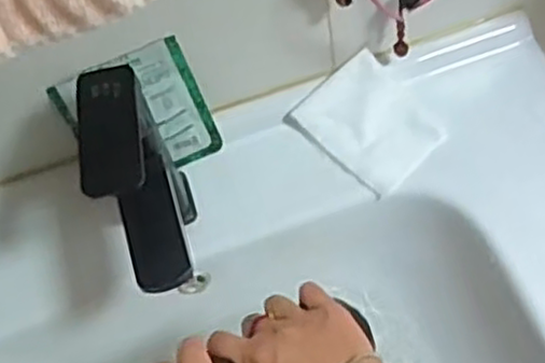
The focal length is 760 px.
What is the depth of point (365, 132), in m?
0.710
